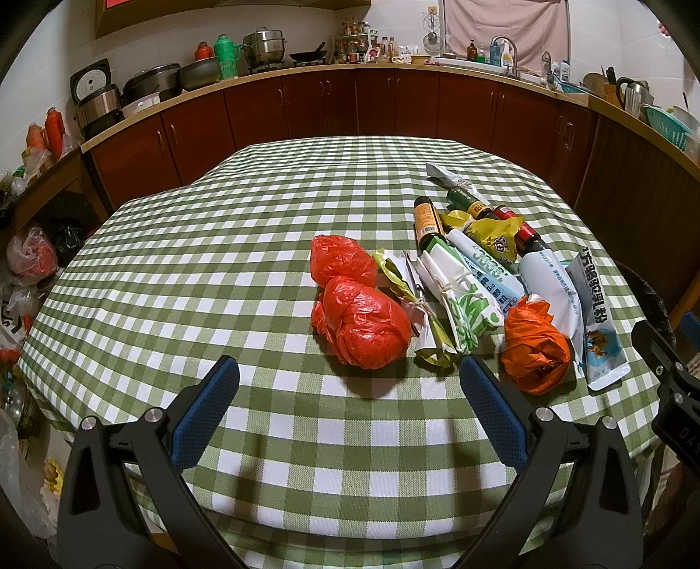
[INFO] camera distance the checked table located at (219, 271) minus the spot at pixel (538, 404): 0.101 metres
[INFO] direct distance the red bag located at (363, 328)–the orange bag located at (537, 350): 0.095 metres
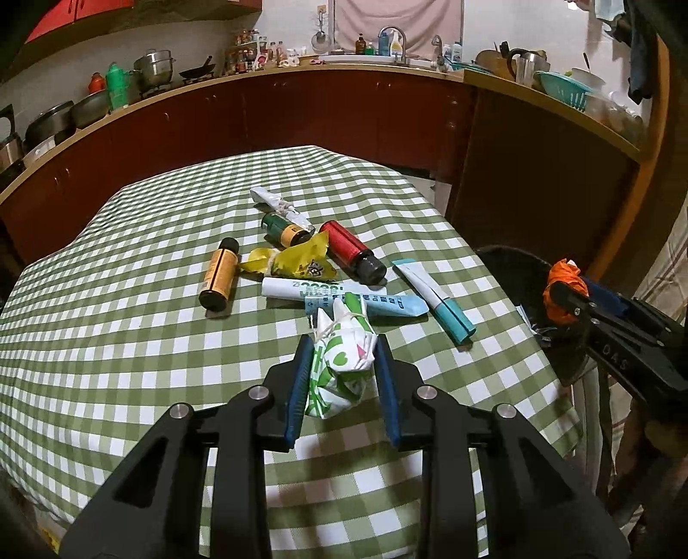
[INFO] camera distance the orange bottle located at (219, 275) minus the spot at pixel (374, 410): 0.046 metres
[INFO] direct distance the green bottle located at (284, 228)–the yellow wrapper located at (297, 260): 0.047 metres
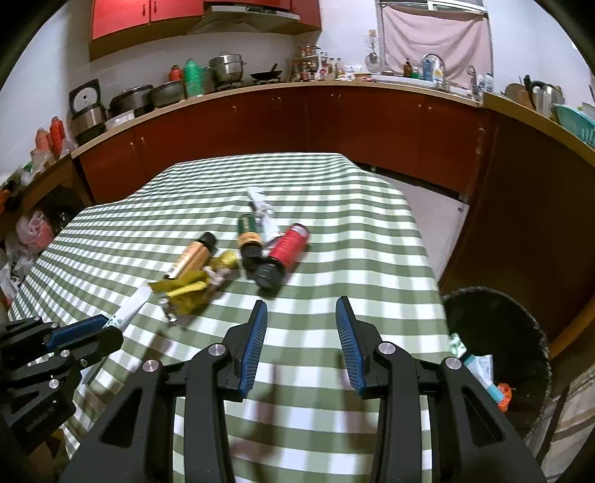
[INFO] camera distance the spot at pixel (141, 124) minus the spot at pixel (424, 414): 0.779 metres
[INFO] direct distance the spot at pixel (420, 231)–the spot at pixel (141, 124): 1.678 metres
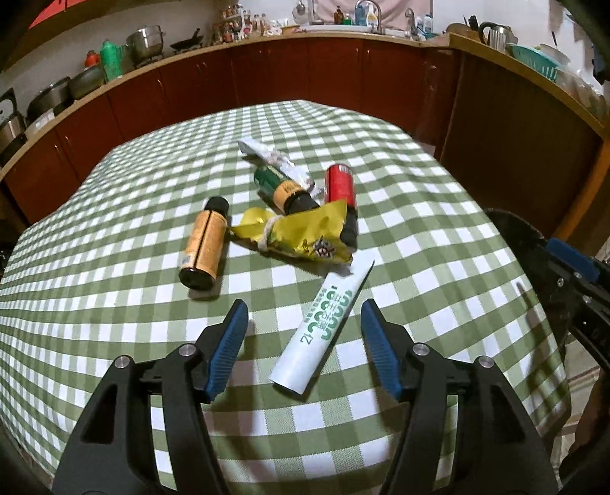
[INFO] direct distance the crinkled white tube located at (273, 158)–the green bottle located at (284, 189): 0.063 metres
